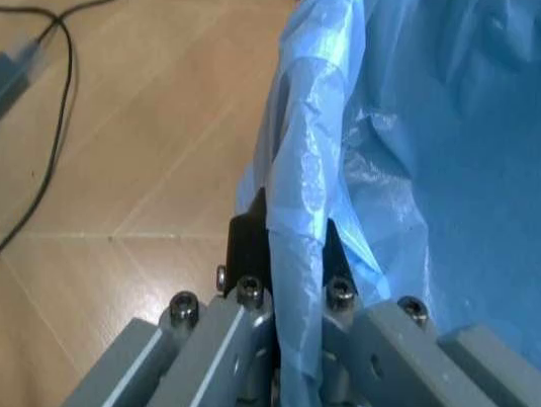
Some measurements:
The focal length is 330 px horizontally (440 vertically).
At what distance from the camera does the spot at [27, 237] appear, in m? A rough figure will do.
Depth: 0.51 meters.
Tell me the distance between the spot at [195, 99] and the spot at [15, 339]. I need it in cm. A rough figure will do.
That's roughly 42 centimeters.
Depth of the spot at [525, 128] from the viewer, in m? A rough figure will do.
Approximately 0.19 meters.
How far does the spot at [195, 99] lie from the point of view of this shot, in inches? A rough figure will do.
25 inches from the camera.
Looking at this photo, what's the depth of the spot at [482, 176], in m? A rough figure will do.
About 0.20 meters.
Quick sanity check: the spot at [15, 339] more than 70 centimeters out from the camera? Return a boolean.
False
